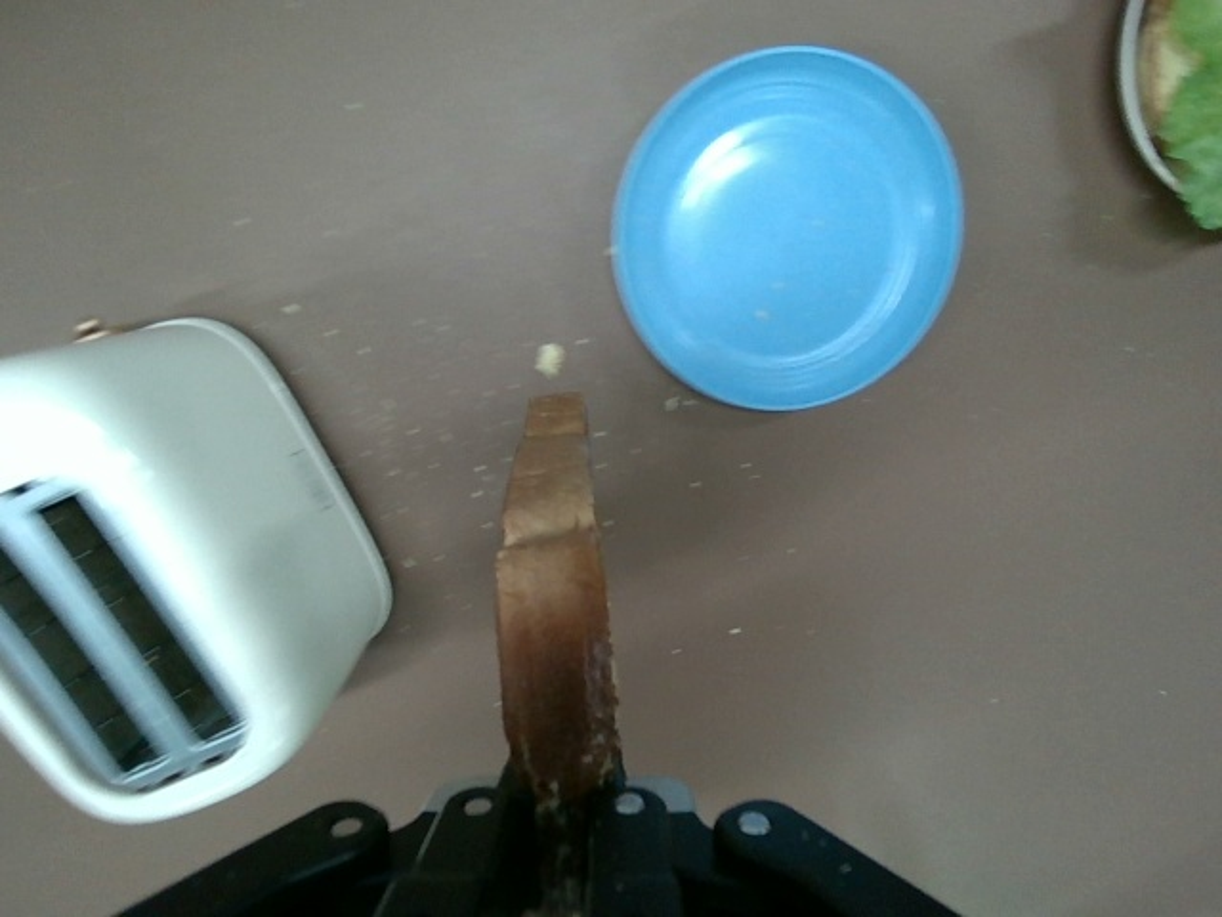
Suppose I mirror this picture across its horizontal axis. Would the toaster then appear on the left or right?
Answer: left
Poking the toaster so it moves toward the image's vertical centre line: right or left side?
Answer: left
